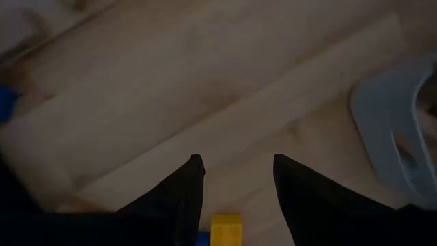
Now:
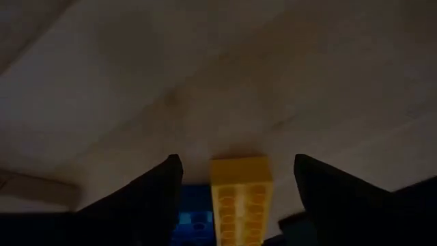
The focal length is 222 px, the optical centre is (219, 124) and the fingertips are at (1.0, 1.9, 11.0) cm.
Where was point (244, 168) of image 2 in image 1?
[230, 218]
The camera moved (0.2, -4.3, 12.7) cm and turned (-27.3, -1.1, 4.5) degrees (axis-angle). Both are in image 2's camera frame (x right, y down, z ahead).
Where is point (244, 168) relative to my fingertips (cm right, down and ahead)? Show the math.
In image 1: (230, 218)
Lens distortion: small
Without the rotation = (230, 218) rotated by (27.3, 1.1, -4.5) degrees = (236, 106)
Parallax in y = 106 - 168 = -62 px
Pixels from centre = 106 - 124 = -18 px
Depth = (focal length · move down - pixels from centre · move ahead) / parallax = (222 · (-4.3) - (-18) · 12.7) / (-62) = (-954.6 - (-228.6)) / (-62) = -726 / (-62) = 11.7 cm
Right of the camera = (x - centre x) · depth / focal length = (244 - 219) · 11.7 / 222 = 1.3 cm
Down from the camera = (y - centre y) · depth / focal length = (168 - 124) · 11.7 / 222 = 2.3 cm
Offset = (right, down, depth) - fingertips = (1.3, 2.3, 11.7) - (1.0, 1.9, 11.0) = (0.3, 0.4, 0.7) cm
Between the fingers? maybe
